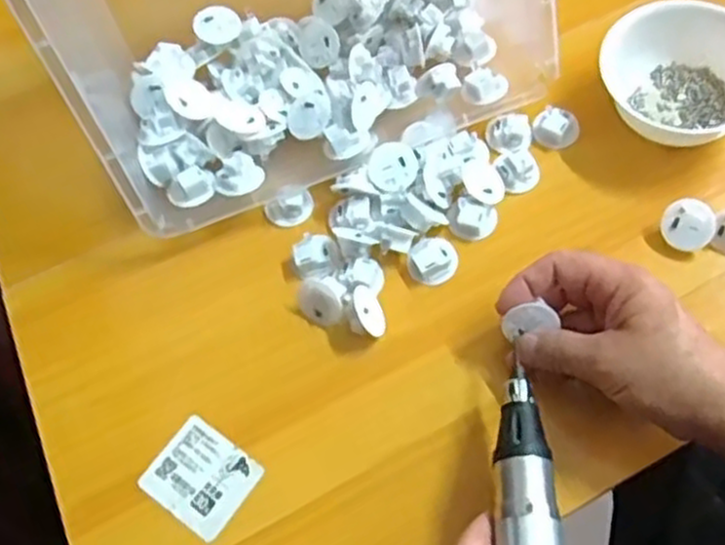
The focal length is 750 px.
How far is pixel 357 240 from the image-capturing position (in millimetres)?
486

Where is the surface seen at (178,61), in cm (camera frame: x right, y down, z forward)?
(-12.8, -14.7, 52.8)

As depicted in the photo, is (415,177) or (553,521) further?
(415,177)

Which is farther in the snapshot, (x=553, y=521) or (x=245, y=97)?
(x=245, y=97)

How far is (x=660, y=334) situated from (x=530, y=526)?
116 millimetres

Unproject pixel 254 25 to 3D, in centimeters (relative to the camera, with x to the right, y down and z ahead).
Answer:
(-7.8, -18.0, 54.5)

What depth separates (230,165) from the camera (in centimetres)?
50.8

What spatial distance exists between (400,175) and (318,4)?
16.1 centimetres

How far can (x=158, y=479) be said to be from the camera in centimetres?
46.0

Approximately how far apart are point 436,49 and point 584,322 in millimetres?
229

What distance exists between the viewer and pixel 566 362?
40.7 centimetres

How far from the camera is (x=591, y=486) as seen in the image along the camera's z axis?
43.1 centimetres

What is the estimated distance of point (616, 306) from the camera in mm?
399

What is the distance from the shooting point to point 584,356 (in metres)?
0.40

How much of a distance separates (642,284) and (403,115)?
22.0 centimetres

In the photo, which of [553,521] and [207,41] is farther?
[207,41]

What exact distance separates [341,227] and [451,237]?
0.243 ft

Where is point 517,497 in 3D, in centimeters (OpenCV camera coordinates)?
(7.8, 11.2, 37.9)

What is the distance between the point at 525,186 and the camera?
51.0 centimetres

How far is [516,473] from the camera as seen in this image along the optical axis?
1.266ft

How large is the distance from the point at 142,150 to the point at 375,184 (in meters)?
0.15
